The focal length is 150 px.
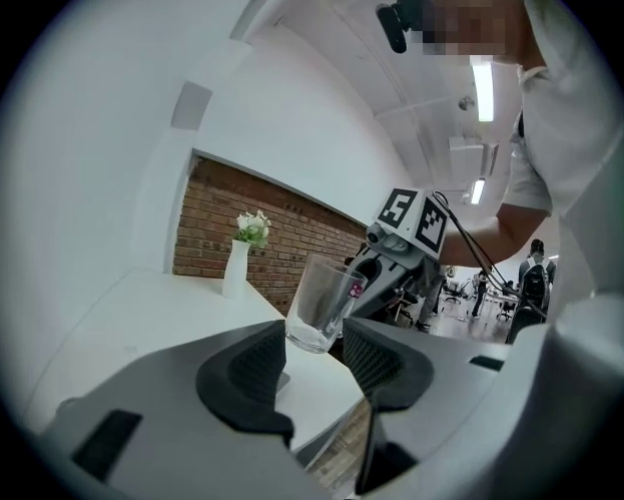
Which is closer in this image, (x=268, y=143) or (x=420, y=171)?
(x=268, y=143)

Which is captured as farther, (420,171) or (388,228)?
(420,171)

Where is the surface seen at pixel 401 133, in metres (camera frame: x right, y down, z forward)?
(1.308, -1.725, 1.706)

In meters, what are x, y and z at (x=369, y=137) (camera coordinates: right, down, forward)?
(0.676, -1.347, 1.497)

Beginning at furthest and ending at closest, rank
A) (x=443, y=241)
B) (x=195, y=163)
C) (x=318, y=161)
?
(x=318, y=161) > (x=195, y=163) > (x=443, y=241)

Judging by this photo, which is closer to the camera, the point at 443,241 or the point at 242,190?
the point at 443,241

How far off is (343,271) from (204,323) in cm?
41.1

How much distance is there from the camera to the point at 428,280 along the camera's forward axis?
0.18 meters

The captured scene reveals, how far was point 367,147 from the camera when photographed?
1.49 metres

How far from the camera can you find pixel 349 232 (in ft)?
5.55

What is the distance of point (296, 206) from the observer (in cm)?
118.7

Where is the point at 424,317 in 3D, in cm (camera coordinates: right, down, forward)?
(198.2, 119.8, 218.0)

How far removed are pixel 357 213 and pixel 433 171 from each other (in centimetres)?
248.4

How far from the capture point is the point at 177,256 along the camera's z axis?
2.289 feet

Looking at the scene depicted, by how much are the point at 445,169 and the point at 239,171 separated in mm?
3579

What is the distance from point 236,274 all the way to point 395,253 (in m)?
0.54

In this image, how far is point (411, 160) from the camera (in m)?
2.20

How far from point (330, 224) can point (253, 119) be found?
3.501 feet

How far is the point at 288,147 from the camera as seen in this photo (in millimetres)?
910

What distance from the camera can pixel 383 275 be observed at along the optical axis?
0.605ft

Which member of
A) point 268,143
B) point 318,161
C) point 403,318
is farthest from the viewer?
point 403,318

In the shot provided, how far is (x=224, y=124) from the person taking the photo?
2.056 feet

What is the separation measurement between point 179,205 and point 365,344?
0.99 metres
